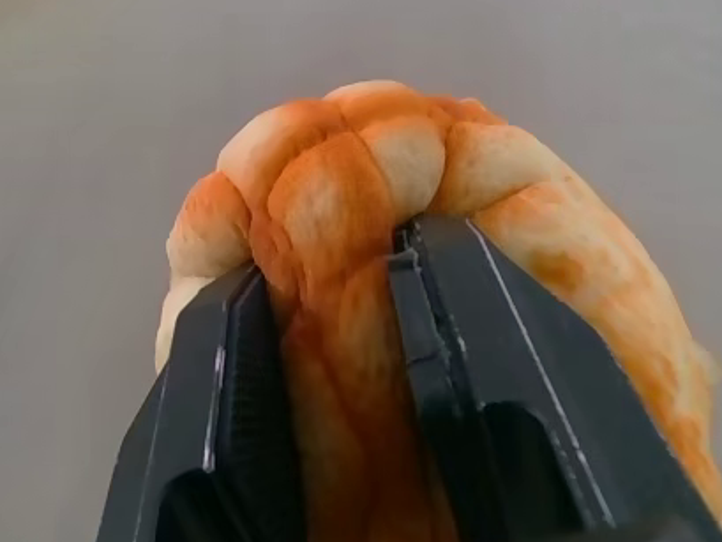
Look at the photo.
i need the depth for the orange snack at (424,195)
9.1 centimeters
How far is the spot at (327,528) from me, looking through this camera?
7.7 centimeters
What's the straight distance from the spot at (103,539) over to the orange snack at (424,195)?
5.4 centimeters
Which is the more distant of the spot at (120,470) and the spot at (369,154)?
the spot at (369,154)
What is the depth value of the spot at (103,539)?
6.1 centimeters
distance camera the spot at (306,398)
7.9 centimeters
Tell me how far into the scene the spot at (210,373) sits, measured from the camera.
6.8 centimeters
